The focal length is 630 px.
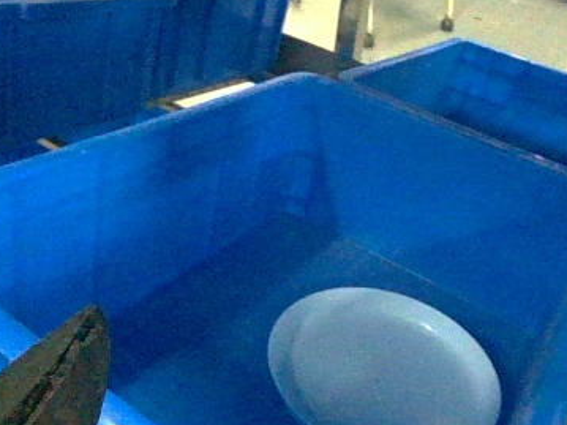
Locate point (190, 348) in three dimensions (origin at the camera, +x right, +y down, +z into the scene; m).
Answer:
(-0.075, 0.110, 0.523)

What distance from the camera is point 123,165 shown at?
1.440 feet

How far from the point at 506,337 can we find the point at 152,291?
13.10 inches

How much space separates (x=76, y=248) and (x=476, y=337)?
0.371 meters

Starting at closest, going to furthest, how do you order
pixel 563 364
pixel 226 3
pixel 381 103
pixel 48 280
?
pixel 563 364, pixel 48 280, pixel 381 103, pixel 226 3

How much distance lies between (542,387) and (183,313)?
323 mm

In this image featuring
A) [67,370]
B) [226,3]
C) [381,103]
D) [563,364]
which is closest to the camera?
[67,370]

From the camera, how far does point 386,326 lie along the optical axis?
572 millimetres

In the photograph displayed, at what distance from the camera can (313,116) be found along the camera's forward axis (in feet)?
2.126

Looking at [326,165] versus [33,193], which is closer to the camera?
[33,193]

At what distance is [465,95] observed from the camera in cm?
101.2

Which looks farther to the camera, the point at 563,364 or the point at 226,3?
the point at 226,3

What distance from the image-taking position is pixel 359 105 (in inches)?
24.70

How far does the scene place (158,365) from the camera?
50.2cm

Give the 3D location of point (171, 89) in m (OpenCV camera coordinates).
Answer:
(-0.171, -0.189, 0.970)

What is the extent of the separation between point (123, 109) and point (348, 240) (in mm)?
383

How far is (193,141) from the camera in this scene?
503 millimetres

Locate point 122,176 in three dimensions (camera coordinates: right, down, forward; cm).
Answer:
(-11.1, -2.5, 44.4)

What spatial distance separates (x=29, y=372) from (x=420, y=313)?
20.62 inches

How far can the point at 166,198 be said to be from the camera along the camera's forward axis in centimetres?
50.3

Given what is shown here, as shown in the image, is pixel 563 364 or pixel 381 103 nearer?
pixel 563 364

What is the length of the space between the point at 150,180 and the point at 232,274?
0.167 meters

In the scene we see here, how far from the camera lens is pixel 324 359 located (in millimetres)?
536
